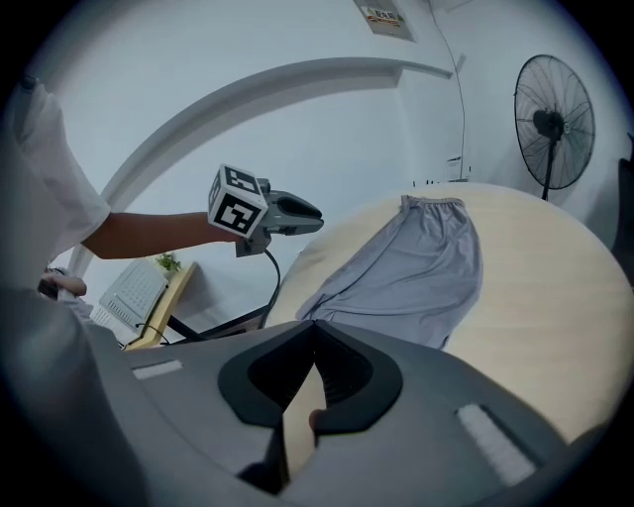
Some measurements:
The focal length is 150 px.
Point 454,278: more than 33 centimeters from the lens or not?
Answer: no
Range to the pants seen at 417,273? Measure in cm. Round it. Just the number.
Answer: 25
What's the depth to point 441,172? Measure in cm. Round it. Just the number.
Answer: 98
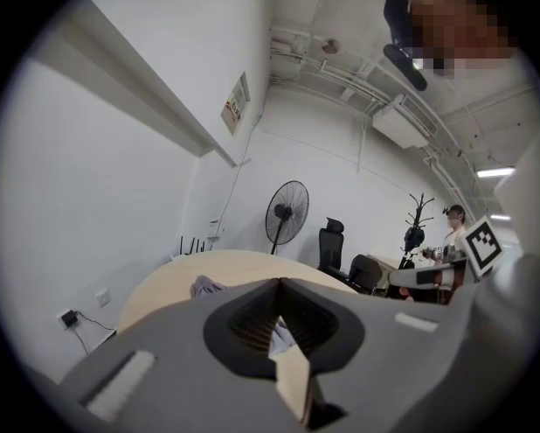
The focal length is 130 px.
The wall notice seen at 237,102: more than 40 centimeters from the lens or not?
Answer: yes
Range to point 330,194? Measure in cm. Round it. Just the number.
Answer: 184
What's the depth to point 232,143? Measure in cm. Round it. Just the number.
Answer: 128
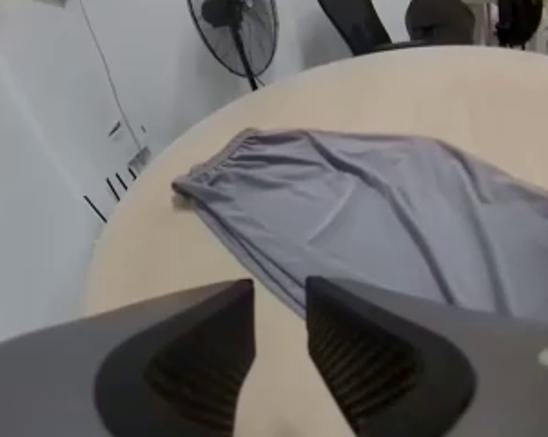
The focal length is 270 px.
The standing fan seen at 227,8: more than 200 centimeters from the lens or not?
Answer: no
Range to the pants seen at 411,216? Measure in cm. Round it. Just the number.
Answer: 26
What's the depth to point 111,349? Measure in cm. Round it. Just the number.
Answer: 6
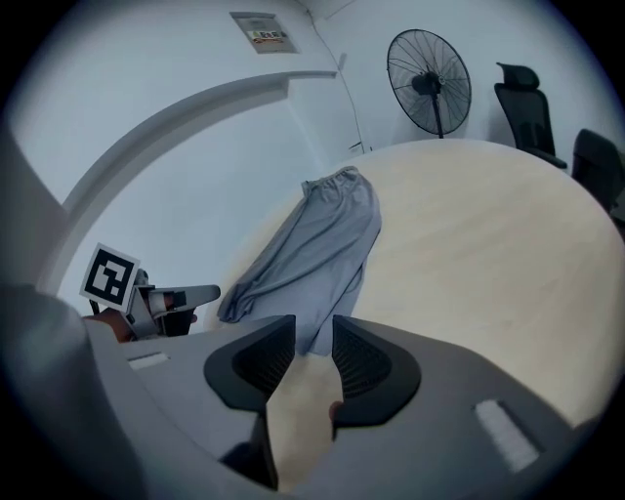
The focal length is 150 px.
The pants seen at 313,244: more than 20 centimeters from the lens or not?
Answer: yes
Range to point 278,122? Measure in cm. Round it. Just the number.
Answer: 90
What's the depth to point 286,145? Measure in cm. Round it. Just the number.
Answer: 98
